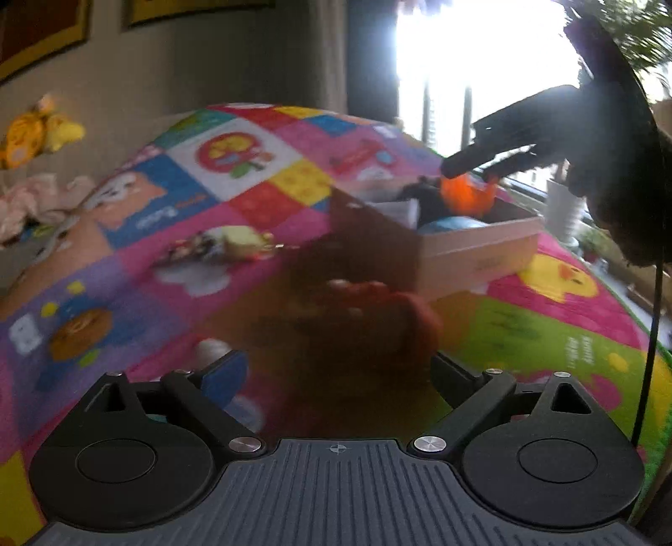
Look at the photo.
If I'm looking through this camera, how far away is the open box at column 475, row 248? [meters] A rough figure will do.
about 0.28 m

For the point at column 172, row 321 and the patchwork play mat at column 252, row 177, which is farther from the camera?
the patchwork play mat at column 252, row 177

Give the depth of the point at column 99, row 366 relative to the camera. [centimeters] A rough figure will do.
about 20 cm

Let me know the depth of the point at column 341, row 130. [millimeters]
about 645 mm

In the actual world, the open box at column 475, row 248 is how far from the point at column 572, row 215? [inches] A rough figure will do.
about 71 in

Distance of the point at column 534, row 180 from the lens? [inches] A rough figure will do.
about 88 in

